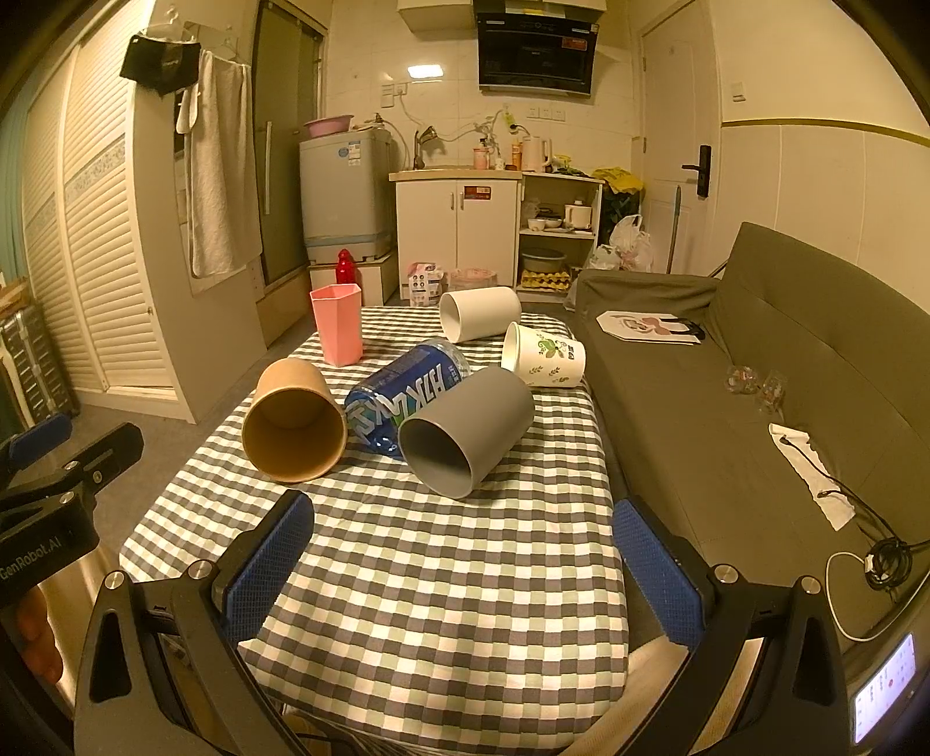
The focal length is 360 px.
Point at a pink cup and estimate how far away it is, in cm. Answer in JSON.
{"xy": [337, 305], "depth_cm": 39.2}
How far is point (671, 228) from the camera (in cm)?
151.9
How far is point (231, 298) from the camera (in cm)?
128.6
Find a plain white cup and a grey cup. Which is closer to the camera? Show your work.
Plain white cup: at (476, 313), depth ≈ 47.0 cm
Grey cup: at (457, 439), depth ≈ 23.2 cm
Compare the depths: 23.2 < 47.0
Closer: grey cup
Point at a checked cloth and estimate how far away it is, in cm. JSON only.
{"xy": [428, 623], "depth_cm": 18.0}
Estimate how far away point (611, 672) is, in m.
0.143
